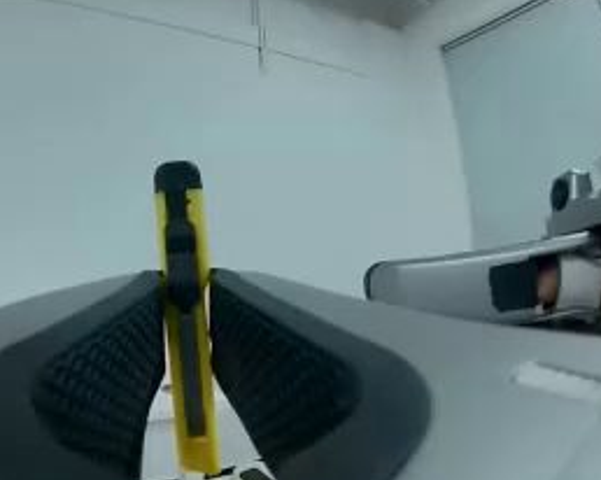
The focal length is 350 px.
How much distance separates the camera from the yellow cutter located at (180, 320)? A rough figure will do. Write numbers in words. Twelve centimetres
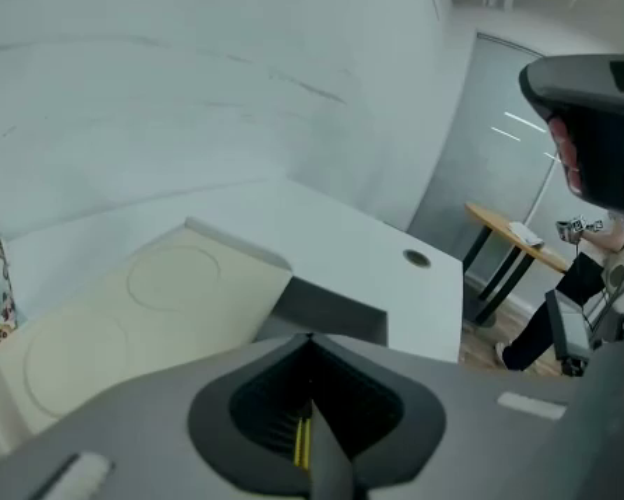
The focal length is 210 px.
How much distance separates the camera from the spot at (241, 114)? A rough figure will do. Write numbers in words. Forty-five centimetres
